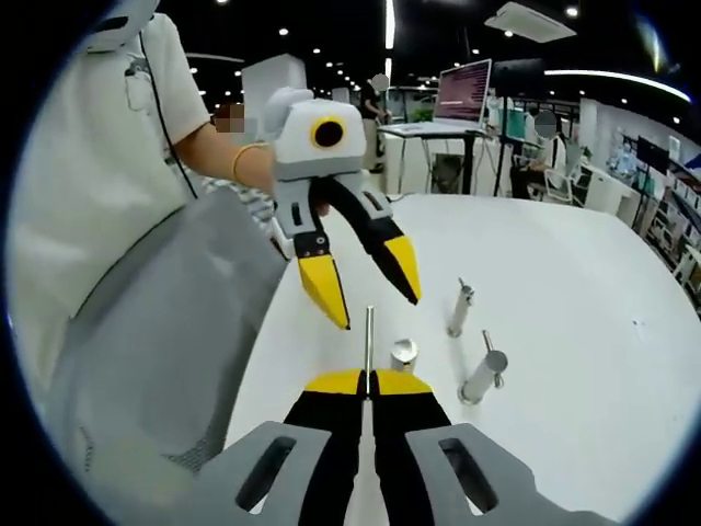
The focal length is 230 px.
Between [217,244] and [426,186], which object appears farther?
[426,186]

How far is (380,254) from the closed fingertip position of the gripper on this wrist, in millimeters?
81

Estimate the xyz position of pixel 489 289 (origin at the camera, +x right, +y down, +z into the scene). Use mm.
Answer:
(170, 31, 280)

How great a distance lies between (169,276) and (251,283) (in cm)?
12.3

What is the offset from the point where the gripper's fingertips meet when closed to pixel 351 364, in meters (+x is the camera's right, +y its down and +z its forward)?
(-0.016, 0.034, 0.088)

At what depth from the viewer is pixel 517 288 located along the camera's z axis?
27.5cm

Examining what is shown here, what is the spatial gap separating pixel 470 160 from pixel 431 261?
0.650 meters

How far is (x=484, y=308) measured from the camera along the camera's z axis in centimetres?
25.5

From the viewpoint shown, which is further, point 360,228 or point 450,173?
point 450,173

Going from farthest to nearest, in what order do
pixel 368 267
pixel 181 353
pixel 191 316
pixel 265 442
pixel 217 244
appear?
pixel 368 267 > pixel 217 244 > pixel 191 316 > pixel 181 353 > pixel 265 442

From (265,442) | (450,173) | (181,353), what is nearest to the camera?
(265,442)

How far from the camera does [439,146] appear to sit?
1722 mm

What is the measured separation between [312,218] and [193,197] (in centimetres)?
22.2

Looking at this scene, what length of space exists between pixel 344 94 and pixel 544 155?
4.792 meters

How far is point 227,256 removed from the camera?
27.0cm

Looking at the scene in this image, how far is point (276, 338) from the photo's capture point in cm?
24.1

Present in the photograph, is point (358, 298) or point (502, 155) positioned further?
point (502, 155)

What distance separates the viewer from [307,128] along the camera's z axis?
0.473 ft

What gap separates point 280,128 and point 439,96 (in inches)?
33.79

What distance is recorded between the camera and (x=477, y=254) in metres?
0.345

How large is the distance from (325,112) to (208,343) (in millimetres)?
265

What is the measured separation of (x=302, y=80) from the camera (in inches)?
131.85

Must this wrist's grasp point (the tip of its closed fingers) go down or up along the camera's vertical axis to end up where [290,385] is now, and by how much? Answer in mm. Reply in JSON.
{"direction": "down", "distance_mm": 52}

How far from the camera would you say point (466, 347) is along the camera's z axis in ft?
0.709

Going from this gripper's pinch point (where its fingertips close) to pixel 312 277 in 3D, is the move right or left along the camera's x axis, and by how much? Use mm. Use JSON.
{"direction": "left", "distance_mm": 34}

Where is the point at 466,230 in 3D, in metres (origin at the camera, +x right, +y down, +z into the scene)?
(0.196, -0.069, 0.408)

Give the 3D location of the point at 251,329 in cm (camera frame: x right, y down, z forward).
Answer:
(-15.2, 8.5, 28.1)
